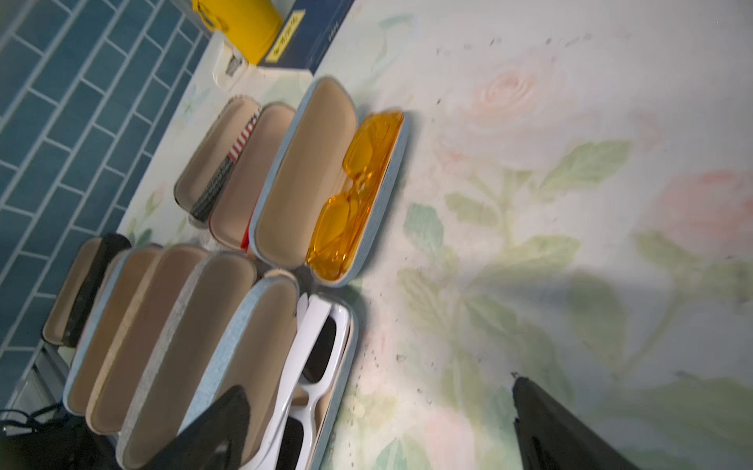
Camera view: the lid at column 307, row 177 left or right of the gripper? left
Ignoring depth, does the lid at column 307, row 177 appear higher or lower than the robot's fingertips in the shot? higher
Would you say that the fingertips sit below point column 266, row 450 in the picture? no
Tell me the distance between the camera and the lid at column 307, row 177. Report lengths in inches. 8.9 inches
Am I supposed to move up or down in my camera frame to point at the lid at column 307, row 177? up
